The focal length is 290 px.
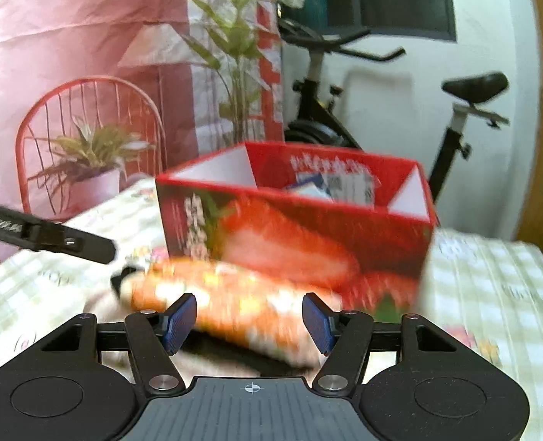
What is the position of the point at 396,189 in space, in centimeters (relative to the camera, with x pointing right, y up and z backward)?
(19.6, 4.9, -42.0)

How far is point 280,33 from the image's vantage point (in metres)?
0.94

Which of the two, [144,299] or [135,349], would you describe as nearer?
[135,349]

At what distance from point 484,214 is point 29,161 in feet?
5.12

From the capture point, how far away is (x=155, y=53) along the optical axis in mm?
627

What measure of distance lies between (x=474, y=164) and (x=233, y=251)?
1142mm

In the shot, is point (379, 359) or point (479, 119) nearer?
point (379, 359)

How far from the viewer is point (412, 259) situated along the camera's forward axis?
22.6 cm

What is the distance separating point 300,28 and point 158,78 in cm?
70.6

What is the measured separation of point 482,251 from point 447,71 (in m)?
0.91

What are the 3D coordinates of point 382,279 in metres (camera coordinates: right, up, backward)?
(0.103, -0.053, -0.247)

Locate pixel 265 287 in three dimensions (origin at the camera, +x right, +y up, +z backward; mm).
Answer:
(-5, -53, -221)

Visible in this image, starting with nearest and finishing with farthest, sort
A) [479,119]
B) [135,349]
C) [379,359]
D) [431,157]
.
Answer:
[135,349] < [379,359] < [479,119] < [431,157]

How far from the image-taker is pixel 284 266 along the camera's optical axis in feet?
0.95

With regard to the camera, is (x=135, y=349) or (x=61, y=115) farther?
(x=61, y=115)

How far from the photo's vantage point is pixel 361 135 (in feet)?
4.17

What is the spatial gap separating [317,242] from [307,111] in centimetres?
97.8

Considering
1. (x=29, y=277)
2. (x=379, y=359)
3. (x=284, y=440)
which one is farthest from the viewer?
(x=29, y=277)

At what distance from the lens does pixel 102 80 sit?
548 mm

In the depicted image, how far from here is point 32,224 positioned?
11.6 cm

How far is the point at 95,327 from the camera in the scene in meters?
0.07

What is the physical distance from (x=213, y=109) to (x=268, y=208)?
68.4 cm

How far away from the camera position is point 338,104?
129.6cm
